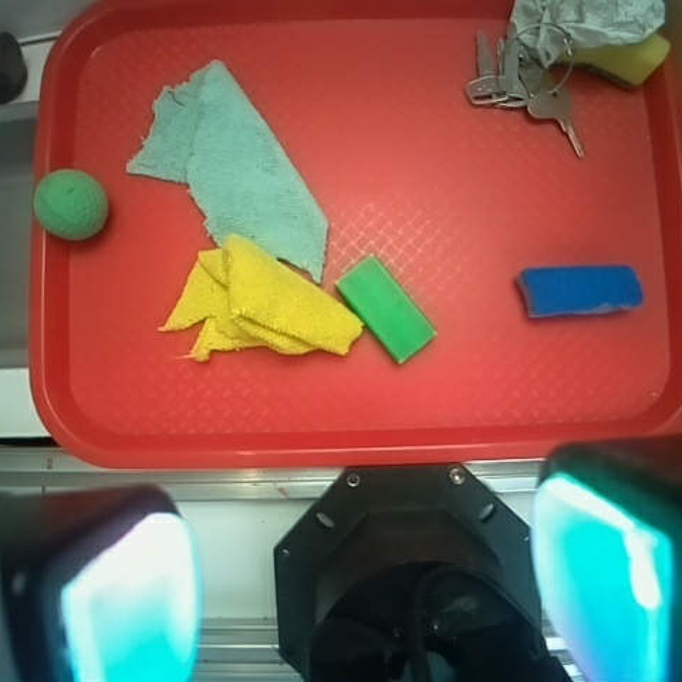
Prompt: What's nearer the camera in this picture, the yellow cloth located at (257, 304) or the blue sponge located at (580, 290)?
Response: yellow cloth

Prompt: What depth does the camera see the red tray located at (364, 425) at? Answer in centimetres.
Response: 27.8

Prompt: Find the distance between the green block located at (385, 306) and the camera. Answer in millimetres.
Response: 267

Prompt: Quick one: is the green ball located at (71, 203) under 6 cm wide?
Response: yes

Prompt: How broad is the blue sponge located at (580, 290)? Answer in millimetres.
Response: 29

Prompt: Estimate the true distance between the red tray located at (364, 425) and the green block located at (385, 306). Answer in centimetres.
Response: 7.2

